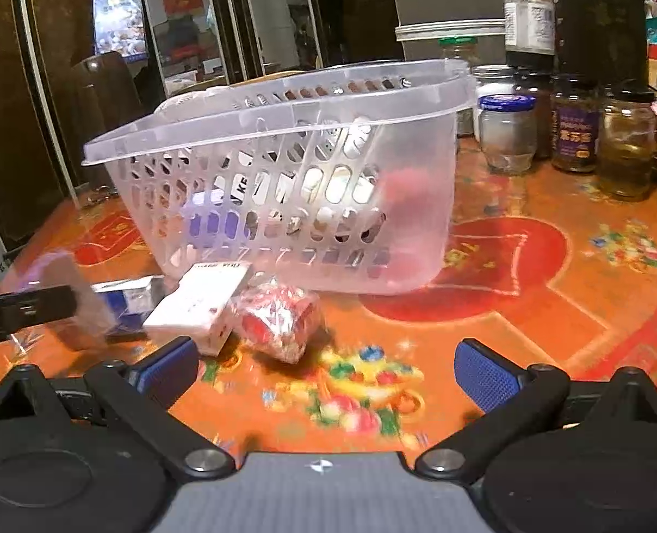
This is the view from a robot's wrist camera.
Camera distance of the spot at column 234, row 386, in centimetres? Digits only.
21.8
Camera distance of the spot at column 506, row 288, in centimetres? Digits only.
24.6
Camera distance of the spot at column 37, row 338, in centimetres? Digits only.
28.7
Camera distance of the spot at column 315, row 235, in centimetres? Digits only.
24.7
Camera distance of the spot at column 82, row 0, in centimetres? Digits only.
83.3
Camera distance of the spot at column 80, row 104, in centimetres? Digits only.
61.3
